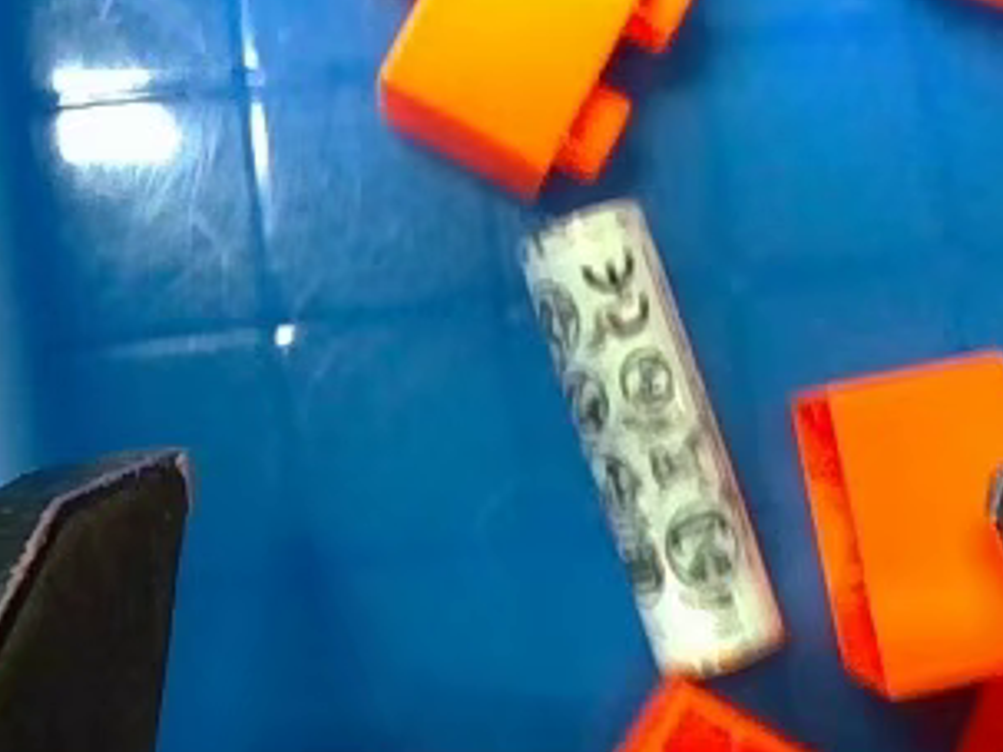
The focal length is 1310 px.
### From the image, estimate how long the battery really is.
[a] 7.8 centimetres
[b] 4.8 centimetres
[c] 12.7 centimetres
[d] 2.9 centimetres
b

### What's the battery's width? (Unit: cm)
1.3 centimetres

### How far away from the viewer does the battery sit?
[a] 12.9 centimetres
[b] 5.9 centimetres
a

